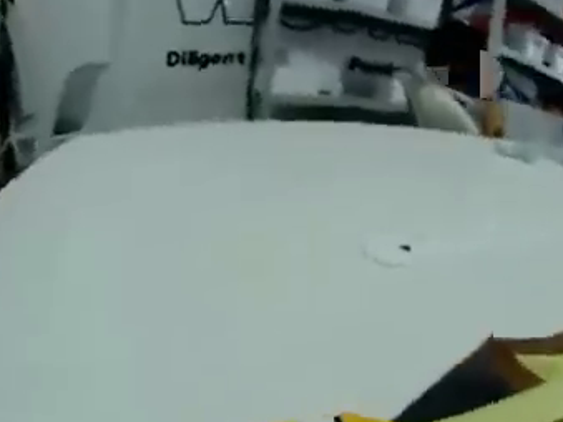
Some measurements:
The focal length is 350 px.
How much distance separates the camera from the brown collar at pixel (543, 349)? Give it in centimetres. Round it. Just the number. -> 16
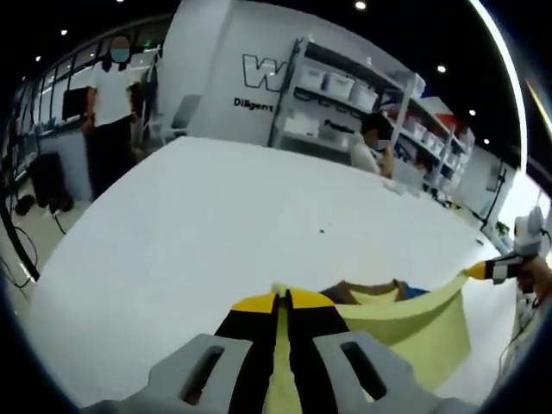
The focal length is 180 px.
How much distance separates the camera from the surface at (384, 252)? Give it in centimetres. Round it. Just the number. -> 34
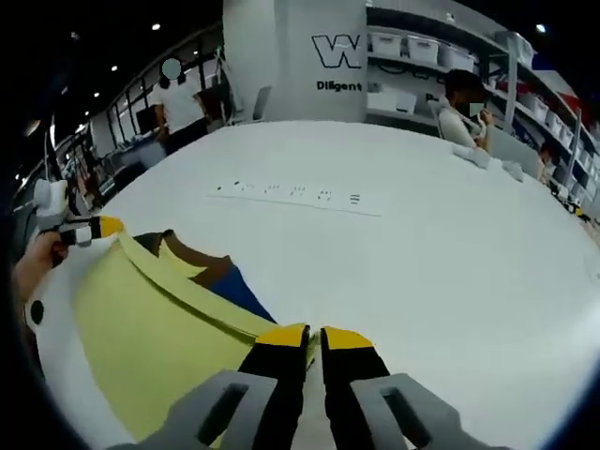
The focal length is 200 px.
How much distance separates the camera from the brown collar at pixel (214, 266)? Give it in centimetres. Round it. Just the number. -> 18
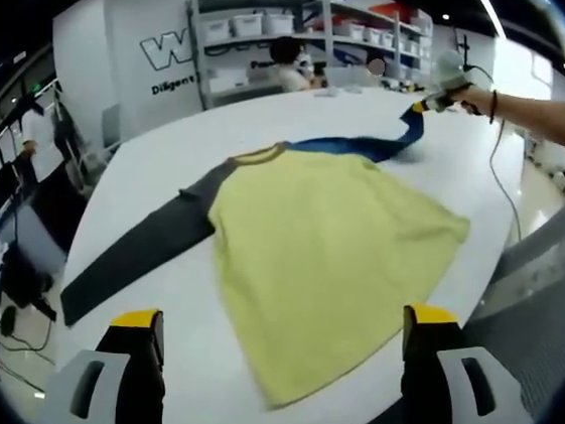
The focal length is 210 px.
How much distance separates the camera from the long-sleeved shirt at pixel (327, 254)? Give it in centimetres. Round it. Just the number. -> 25
